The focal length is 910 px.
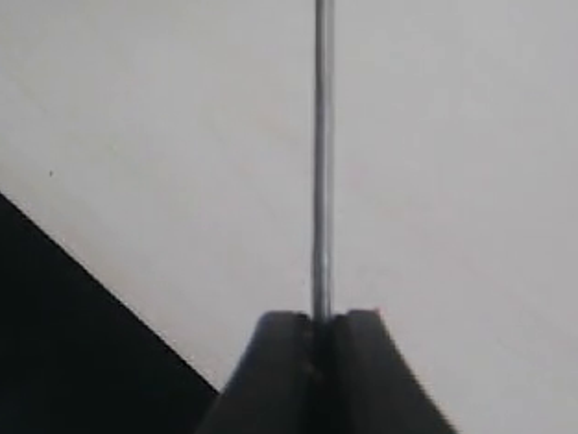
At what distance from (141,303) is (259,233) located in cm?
4.6

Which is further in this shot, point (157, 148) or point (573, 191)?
point (157, 148)

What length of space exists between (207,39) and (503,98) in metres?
0.079

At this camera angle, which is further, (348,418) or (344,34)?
(344,34)

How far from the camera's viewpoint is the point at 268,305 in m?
0.254

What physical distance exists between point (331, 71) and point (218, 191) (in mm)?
48

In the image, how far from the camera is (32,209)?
10.89 inches

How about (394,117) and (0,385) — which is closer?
(394,117)

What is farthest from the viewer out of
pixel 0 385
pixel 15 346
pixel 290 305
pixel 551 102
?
pixel 0 385

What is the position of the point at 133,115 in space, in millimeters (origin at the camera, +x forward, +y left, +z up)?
(254, 43, 28)

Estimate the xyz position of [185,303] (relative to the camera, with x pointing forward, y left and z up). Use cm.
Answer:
(26.4, 2.9, -2.4)

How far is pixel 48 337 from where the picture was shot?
0.291 m

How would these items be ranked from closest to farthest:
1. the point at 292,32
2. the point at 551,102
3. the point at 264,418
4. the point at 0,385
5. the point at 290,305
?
the point at 264,418 → the point at 551,102 → the point at 292,32 → the point at 290,305 → the point at 0,385

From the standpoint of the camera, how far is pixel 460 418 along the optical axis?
0.787ft

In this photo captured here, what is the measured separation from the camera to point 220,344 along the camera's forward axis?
0.263 meters

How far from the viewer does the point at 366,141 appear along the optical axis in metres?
0.229

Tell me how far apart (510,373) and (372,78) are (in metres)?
0.081

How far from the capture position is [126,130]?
0.840ft

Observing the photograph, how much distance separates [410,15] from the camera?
0.215 metres

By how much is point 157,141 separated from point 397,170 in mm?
69

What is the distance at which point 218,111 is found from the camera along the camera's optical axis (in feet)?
0.798

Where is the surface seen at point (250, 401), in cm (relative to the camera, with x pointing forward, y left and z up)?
(9.4, 0.4, -1.8)

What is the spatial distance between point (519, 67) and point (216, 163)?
0.281 feet
